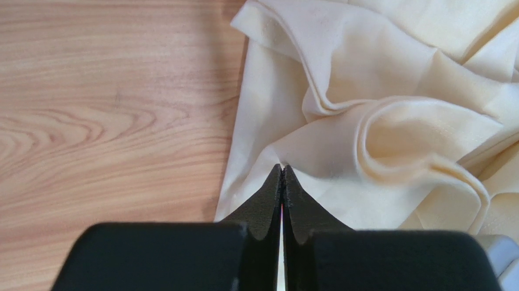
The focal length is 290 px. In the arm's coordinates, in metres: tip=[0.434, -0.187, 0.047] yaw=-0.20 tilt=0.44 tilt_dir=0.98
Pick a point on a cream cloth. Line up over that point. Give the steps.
Cream cloth: pixel (356, 108)
Spot straight below the gripper: (278, 159)
Offset right in the image ≈ 0.044 m
Offset up in the image ≈ 0.027 m
Image right, in the arm's axes = (cos(yaw), sin(yaw)) = (cos(-0.20), sin(-0.20)) = (0.980, -0.199)
Image up, in the arm's axes = (-sin(yaw), cos(yaw)) = (0.199, 0.980)
Move = offset right × image right + offset up × image up = 0.044 × (0.980, -0.199) + 0.027 × (0.199, 0.980) = (0.048, 0.018) m
Target = tip + move = (0.434, -0.187) + (0.048, 0.018) = (0.482, -0.169) m
Distance to move = √(0.048² + 0.018²) = 0.051 m
Lined up before the move (within 0.02 m)? 0.051 ≥ 0.02, so no
